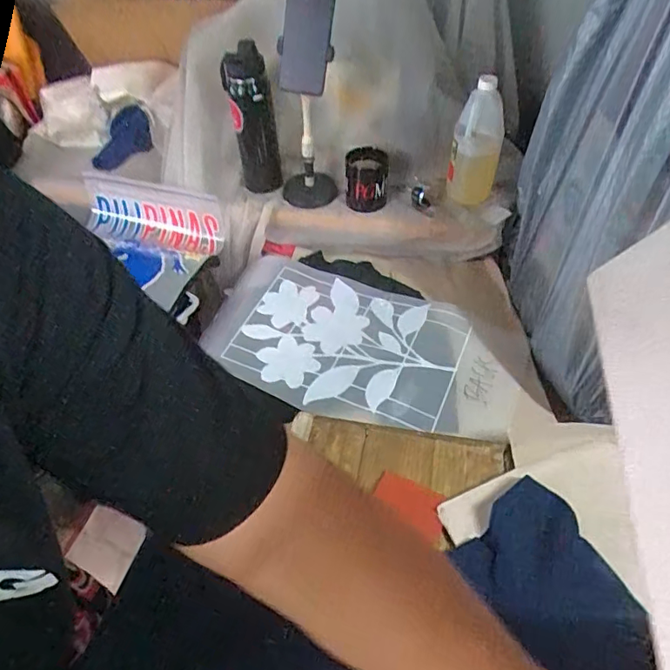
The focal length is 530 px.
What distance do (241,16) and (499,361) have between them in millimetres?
778

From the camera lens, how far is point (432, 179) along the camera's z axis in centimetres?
113.4

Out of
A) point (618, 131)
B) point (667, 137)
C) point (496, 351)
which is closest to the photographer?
point (667, 137)

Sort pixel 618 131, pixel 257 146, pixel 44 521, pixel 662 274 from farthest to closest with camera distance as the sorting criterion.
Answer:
pixel 257 146 → pixel 618 131 → pixel 44 521 → pixel 662 274

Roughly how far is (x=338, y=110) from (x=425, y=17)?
243 mm

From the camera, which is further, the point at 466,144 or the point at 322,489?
the point at 466,144

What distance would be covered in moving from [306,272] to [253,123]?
1.007ft

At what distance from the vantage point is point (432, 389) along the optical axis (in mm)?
862

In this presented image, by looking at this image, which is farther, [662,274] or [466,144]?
[466,144]

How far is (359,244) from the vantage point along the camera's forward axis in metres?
1.149

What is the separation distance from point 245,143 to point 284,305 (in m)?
0.344

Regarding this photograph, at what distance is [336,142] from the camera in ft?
3.614

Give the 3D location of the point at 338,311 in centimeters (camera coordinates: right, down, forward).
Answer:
(0.6, -4.6, 102.1)

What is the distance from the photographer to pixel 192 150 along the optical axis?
1077 mm

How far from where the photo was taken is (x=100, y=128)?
1.242 m

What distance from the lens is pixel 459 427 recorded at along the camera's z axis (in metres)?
0.846

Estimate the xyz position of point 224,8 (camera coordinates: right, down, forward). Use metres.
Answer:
(-0.209, -0.620, 1.003)

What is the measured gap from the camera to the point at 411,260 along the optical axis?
1.120 metres

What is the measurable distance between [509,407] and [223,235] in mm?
669

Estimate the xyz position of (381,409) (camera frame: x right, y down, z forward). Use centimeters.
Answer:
(7.6, 12.2, 86.5)

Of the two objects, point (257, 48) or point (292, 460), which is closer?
point (292, 460)

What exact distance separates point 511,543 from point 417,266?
0.652 m

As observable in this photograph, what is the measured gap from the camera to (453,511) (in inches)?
25.13
